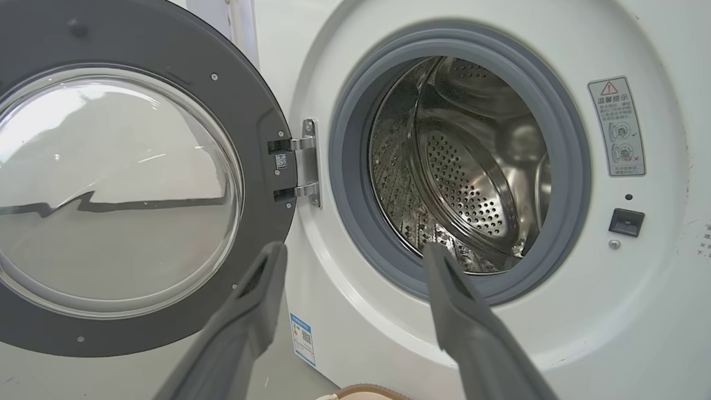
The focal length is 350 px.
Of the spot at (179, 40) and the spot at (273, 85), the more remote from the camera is the spot at (273, 85).
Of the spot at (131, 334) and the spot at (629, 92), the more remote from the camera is the spot at (131, 334).
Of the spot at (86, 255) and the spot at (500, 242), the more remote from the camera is the spot at (500, 242).
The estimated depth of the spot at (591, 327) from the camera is 13.0 inches.
